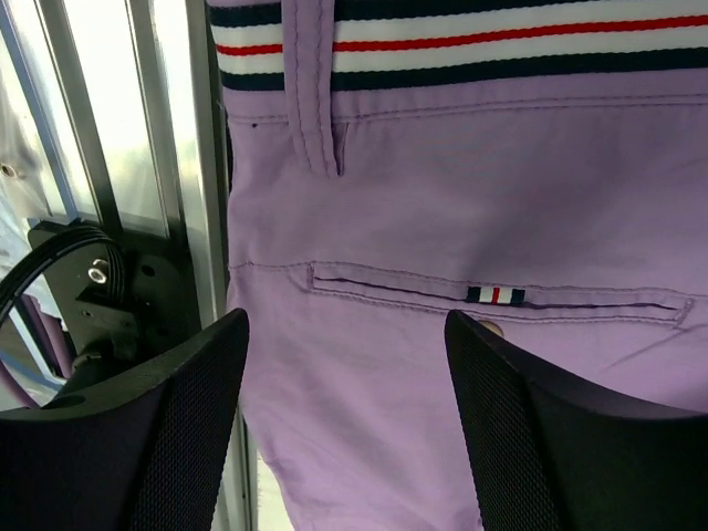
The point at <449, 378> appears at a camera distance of 8 inches.
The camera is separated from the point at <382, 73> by 5 inches.
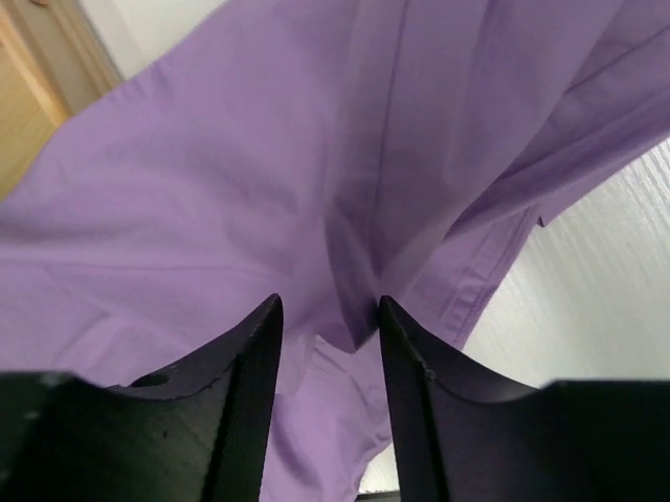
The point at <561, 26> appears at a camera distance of 6 inches.
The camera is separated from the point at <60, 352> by 13 inches.
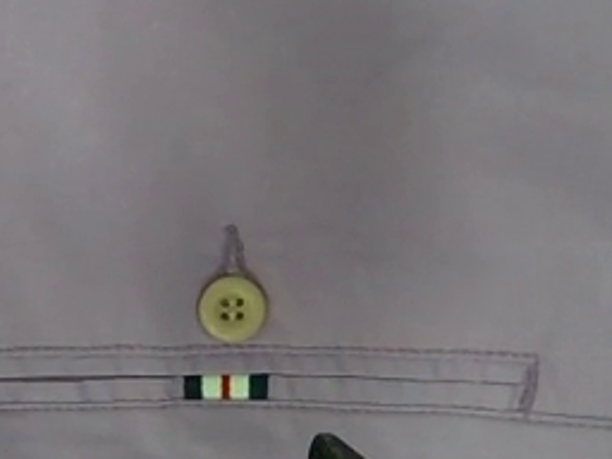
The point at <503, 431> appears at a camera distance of 8 inches.
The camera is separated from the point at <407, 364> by 8 inches.
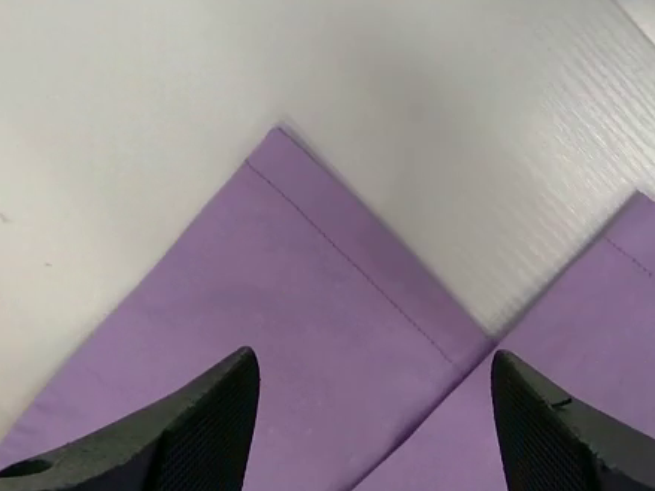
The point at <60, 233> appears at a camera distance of 11 inches.
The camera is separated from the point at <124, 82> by 10 inches.
